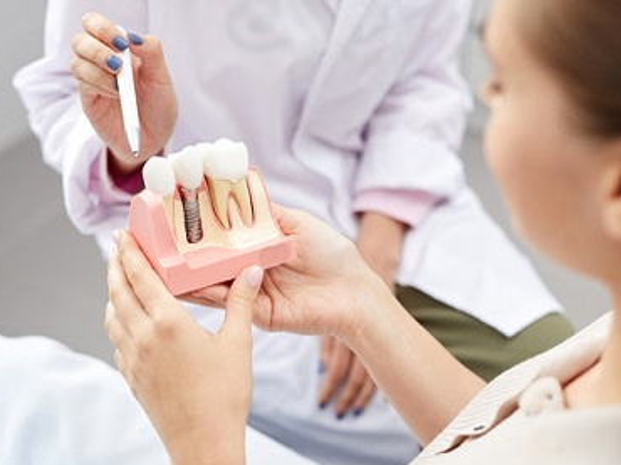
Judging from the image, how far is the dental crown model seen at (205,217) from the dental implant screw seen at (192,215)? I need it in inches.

approximately 0.6 in

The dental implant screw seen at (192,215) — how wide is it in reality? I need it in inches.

approximately 0.4 in

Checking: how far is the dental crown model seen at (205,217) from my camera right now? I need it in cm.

approximately 96.4 cm

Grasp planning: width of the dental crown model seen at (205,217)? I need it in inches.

approximately 3.9 in

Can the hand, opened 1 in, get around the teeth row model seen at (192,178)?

no

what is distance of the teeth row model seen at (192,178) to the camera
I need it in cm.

approximately 93.5 cm

